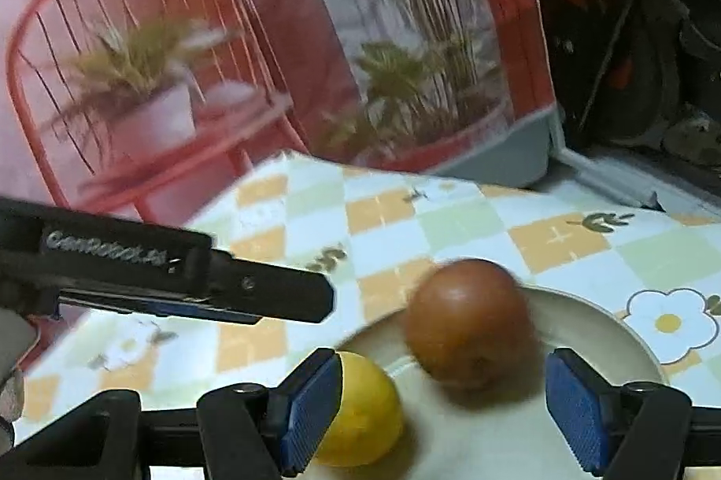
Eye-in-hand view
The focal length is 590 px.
Prompt: If objects in the photo were listed from top to bottom, which of the brown round fruit at column 467, row 327 or the lemon would come later?
Response: The lemon.

Prompt: Viewed upside down, would the lemon look lower in the photo than the brown round fruit at column 467, row 327?
Response: No.

